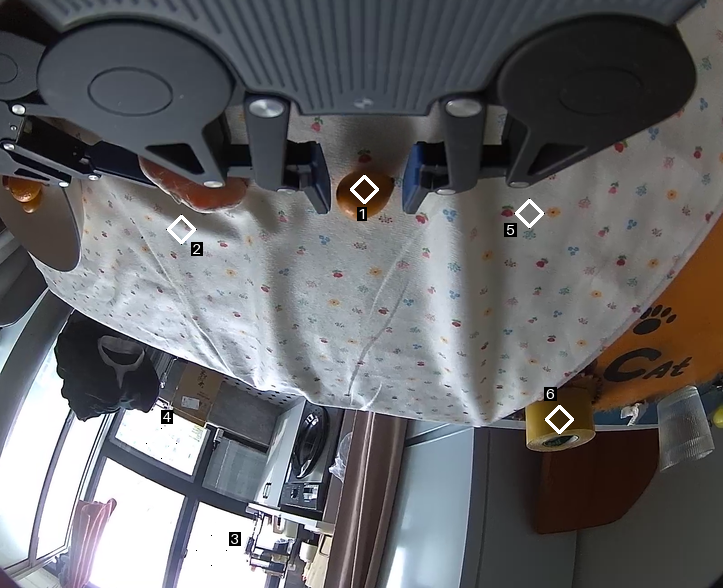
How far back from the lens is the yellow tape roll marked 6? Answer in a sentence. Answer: Looking through the camera, the yellow tape roll marked 6 is about 28 cm away.
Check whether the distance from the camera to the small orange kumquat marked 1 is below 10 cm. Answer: no
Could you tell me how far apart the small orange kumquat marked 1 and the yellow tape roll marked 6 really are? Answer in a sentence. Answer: distance from the small orange kumquat marked 1 to the yellow tape roll marked 6 is roughly 30 cm
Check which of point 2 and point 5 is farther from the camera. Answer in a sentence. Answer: In this photo, of point 2 and point 5, the more distant one is point 2.
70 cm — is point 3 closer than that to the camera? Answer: no
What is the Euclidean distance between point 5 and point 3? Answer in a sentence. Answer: The direct distance between point 5 and point 3 works out to 294 cm.
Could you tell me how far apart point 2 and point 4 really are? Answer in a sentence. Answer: Measured in 3D, the distance from point 2 to point 4 is 269 cm.
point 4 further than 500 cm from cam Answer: no
